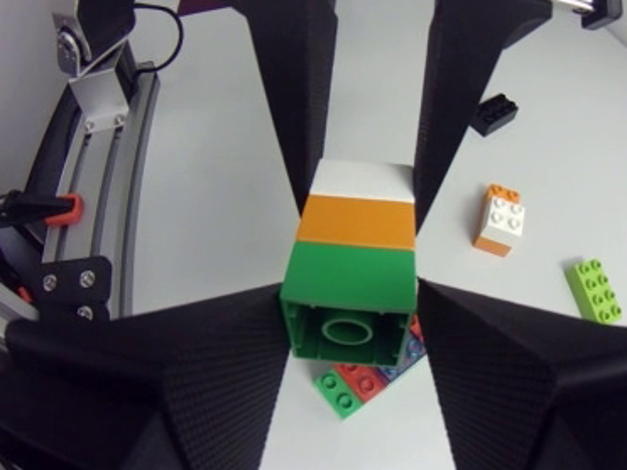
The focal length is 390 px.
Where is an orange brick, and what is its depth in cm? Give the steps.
Pixel: (372, 224)
Endpoints: (301, 217), (414, 227)
Span in pixels = √((414 − 301)² + (227 − 217)²) = 113 px
Real span ≈ 3.1 cm
Depth = focal length × real span / span in pixels = 390 × 3.1 / 113 = 10.7 cm
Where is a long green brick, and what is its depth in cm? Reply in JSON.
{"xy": [590, 286], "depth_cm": 28.7}
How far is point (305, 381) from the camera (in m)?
0.250
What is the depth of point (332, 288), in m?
0.088
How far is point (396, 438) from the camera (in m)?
0.229
